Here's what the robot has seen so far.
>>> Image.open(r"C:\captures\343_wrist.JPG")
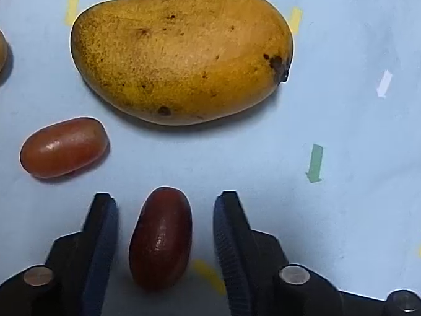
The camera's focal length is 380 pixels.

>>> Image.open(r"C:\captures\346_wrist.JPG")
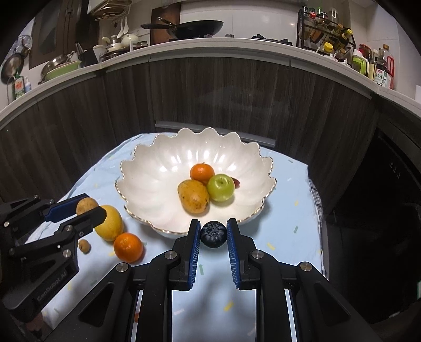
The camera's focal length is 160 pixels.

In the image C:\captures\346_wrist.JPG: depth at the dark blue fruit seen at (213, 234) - 4 in.
